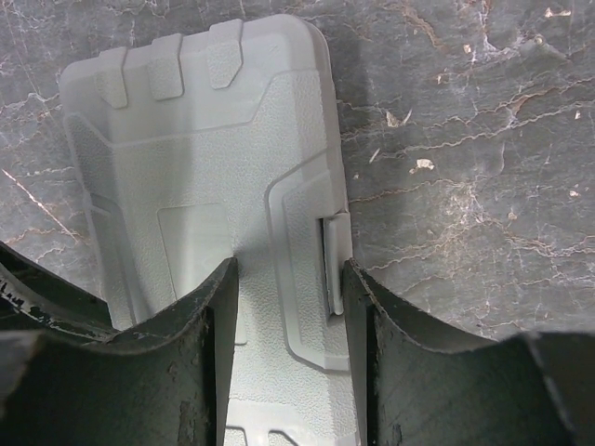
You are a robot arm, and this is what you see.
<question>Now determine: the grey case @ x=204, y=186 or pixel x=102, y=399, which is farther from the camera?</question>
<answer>My answer is the grey case @ x=204, y=186.</answer>
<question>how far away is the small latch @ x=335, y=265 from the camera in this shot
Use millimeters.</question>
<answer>Approximately 144 mm.</answer>
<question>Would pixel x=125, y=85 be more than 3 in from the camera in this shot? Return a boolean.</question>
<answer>true</answer>
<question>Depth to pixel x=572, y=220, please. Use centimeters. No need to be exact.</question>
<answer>Its depth is about 16 cm.</answer>
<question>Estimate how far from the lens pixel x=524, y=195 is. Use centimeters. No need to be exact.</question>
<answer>That's 16 cm.</answer>
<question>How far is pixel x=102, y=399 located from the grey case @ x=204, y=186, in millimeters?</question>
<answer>It comes to 106 mm.</answer>
